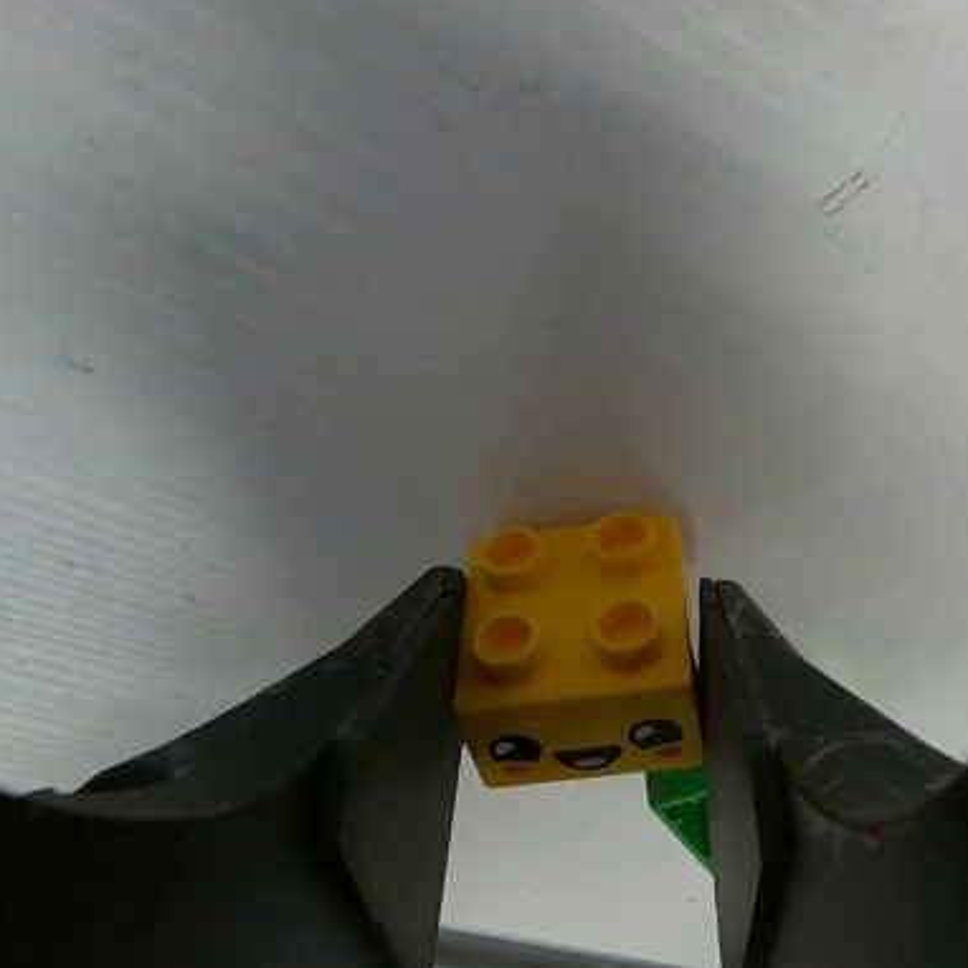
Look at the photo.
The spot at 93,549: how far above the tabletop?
0 mm
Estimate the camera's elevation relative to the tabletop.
109 mm
